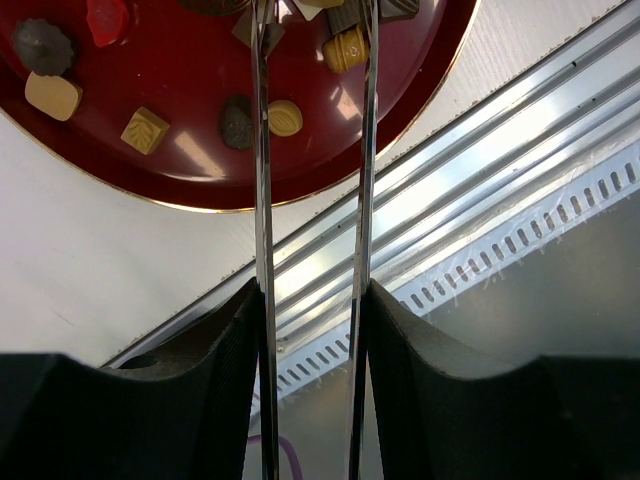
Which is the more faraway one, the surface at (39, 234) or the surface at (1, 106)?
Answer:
surface at (39, 234)
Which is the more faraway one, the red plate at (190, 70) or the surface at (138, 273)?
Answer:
surface at (138, 273)
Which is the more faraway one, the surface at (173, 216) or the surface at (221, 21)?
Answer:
surface at (173, 216)
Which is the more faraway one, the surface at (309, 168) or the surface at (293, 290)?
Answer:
surface at (293, 290)
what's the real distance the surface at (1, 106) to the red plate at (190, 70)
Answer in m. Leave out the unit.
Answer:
0.109
